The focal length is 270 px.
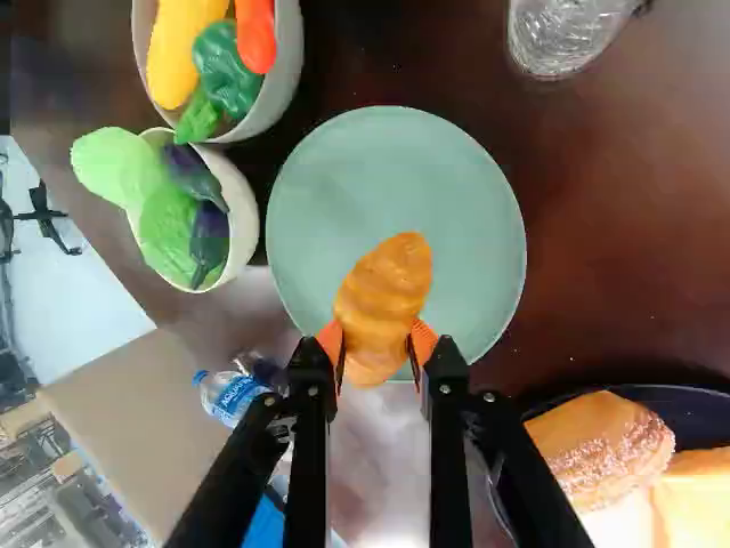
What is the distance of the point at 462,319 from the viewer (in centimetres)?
24.9

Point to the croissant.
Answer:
(387, 299)

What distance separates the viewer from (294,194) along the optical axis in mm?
276

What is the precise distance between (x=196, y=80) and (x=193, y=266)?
16.0cm

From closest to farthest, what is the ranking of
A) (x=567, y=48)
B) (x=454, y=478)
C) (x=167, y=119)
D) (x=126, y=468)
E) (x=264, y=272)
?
1. (x=454, y=478)
2. (x=567, y=48)
3. (x=167, y=119)
4. (x=264, y=272)
5. (x=126, y=468)

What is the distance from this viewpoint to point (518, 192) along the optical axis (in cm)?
21.3

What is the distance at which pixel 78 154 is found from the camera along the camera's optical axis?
9.01 inches

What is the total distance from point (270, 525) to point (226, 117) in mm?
2238

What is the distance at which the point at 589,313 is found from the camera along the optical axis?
218 mm

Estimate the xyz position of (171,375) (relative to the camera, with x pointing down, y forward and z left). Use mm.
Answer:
(218, 671, 505)

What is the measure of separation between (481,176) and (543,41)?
3.19 inches

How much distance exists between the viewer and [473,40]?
0.645 feet

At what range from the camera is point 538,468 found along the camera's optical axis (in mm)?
95

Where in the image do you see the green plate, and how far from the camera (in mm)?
(456, 206), 226 mm

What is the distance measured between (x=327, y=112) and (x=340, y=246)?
4.83 inches

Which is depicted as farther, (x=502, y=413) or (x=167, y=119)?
(x=167, y=119)

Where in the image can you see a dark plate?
(698, 419)

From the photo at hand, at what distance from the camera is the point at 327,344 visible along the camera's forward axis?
0.523 feet

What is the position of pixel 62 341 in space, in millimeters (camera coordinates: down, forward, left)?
(556, 2671, 3163)

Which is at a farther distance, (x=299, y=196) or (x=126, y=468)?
(x=126, y=468)
